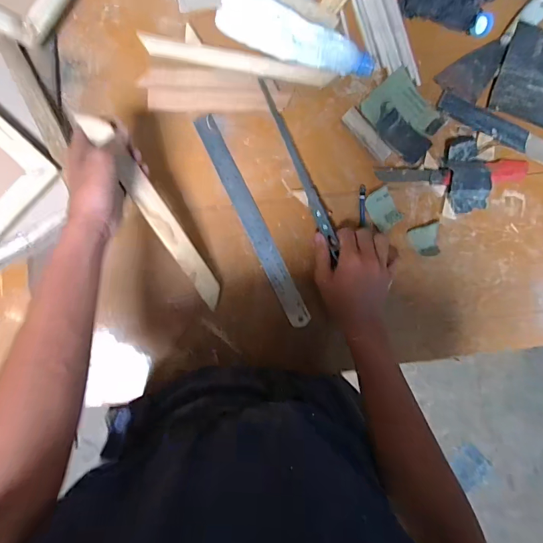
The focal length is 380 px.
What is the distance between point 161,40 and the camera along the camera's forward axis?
48.1cm

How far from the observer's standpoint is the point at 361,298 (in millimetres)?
477

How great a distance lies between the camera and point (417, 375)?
144.9cm

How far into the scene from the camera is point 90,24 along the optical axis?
47.4 cm

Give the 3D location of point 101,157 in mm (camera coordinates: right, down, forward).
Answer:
(-169, -114, 350)

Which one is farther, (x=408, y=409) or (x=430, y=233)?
(x=430, y=233)

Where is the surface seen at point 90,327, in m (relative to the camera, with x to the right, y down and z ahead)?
(-0.172, 0.050, 0.359)

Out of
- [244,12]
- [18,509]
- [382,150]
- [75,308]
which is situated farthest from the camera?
[382,150]

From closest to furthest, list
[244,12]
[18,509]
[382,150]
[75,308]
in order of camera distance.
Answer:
[18,509] → [75,308] → [244,12] → [382,150]

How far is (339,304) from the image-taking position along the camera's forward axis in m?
0.49

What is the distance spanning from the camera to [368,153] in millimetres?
527

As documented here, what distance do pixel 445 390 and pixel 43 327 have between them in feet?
4.66

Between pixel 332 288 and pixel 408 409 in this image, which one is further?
pixel 332 288

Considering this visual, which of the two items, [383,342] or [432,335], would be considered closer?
[383,342]

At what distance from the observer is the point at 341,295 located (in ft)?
1.61

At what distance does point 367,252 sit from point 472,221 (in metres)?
0.18

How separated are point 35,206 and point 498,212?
64.7 cm

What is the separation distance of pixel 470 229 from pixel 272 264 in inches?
11.40

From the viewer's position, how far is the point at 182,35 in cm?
48.4

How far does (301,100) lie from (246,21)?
0.13 metres

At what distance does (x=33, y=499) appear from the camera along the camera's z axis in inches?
11.96

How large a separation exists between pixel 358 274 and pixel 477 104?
32.5cm

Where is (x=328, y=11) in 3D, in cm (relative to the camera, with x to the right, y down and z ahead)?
(8.2, -37.4, 48.9)
